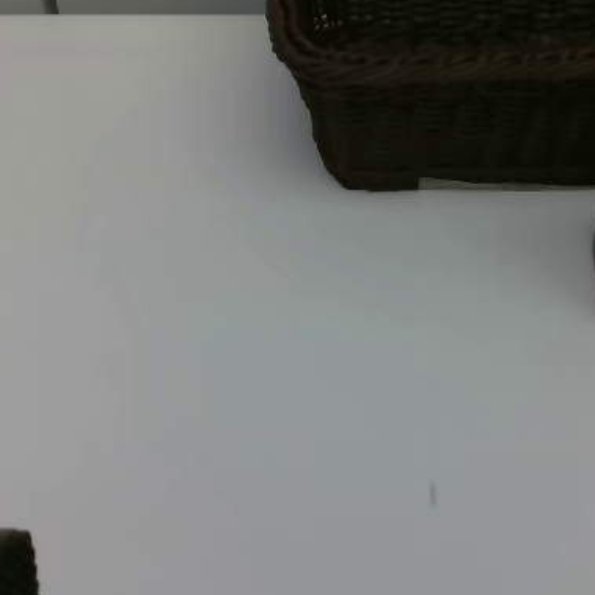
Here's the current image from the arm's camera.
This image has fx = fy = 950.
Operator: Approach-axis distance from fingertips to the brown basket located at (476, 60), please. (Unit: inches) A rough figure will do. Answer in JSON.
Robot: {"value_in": 14}
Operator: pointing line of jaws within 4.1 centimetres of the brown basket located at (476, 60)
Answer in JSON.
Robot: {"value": false}
